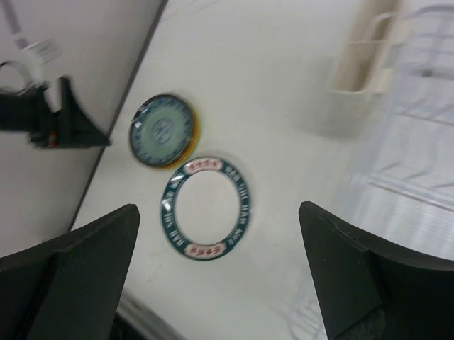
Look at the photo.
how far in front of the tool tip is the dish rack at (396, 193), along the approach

14.1 centimeters.

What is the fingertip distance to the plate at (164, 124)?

43.8 centimeters.

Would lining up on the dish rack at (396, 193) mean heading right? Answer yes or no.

Yes.

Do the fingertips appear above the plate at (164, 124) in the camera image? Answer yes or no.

No.

